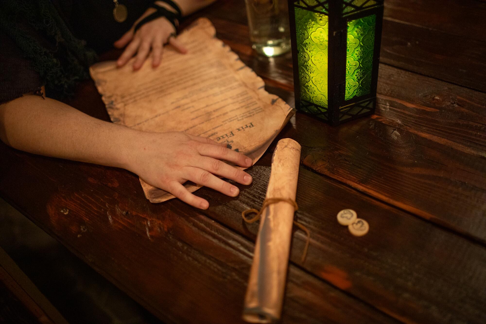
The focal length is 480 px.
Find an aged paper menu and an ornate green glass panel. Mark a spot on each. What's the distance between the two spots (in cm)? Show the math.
Aged paper menu: at (195, 98), depth ≈ 81.6 cm
Ornate green glass panel: at (312, 56), depth ≈ 66.3 cm
Offset in the image plane ≈ 18.2 cm
Depth offset = 81.6 - 66.3 = 15.3 cm
Distance = √(offset in the image plane² + depth offset²) = √(18.2² + 15.3²) = 23.8 cm
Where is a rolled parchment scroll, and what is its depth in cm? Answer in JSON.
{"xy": [273, 239], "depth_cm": 56.7}
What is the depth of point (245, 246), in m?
0.601
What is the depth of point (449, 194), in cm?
60.9
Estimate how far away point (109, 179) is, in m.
0.714
